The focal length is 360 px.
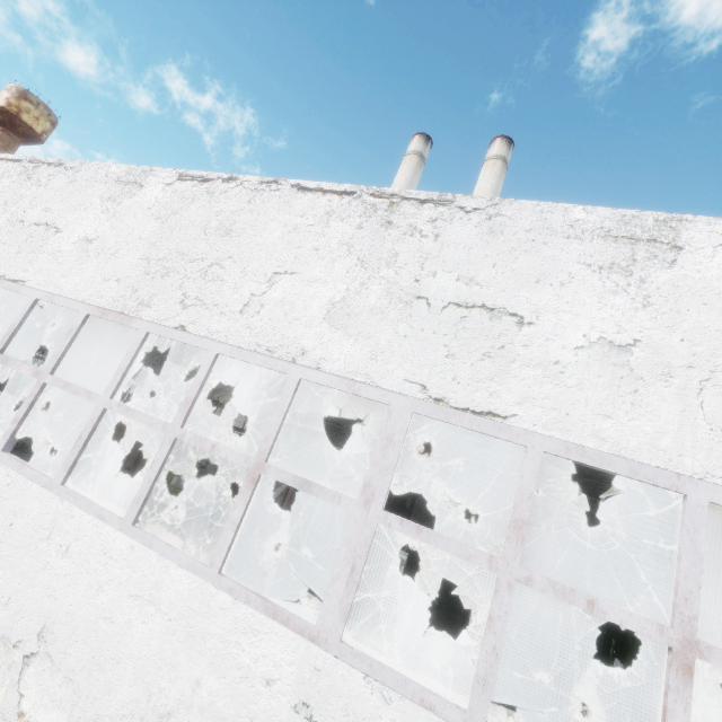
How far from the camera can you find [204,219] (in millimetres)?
5762

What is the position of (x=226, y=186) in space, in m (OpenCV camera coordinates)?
(-2.21, -2.86, 5.93)

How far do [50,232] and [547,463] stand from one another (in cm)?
1641

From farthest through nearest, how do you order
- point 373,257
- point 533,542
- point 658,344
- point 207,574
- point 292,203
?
point 533,542
point 292,203
point 373,257
point 207,574
point 658,344

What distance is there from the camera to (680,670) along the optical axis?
8.92 ft

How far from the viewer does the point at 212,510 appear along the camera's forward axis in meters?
15.8

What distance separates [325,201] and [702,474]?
5.25 metres

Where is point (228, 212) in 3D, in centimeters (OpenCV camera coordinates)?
(-209, -234, 569)

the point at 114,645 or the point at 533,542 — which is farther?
the point at 533,542

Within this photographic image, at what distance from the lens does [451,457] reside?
2080 cm

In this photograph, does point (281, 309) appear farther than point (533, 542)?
No

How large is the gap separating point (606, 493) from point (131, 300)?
19052mm

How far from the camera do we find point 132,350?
517cm

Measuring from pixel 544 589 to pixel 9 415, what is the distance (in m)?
17.9

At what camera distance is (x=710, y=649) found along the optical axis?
8.93 ft

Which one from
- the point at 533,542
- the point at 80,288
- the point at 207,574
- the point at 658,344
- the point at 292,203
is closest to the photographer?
the point at 658,344

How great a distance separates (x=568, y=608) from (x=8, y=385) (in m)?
21.2

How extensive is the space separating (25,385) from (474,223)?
1918 centimetres

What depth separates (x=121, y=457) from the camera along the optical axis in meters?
12.2

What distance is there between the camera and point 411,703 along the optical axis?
9.82ft

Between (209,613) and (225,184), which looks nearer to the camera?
(209,613)

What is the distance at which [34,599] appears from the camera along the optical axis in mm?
4109

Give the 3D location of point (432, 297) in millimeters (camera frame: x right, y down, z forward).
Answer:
(854, -760, 4305)
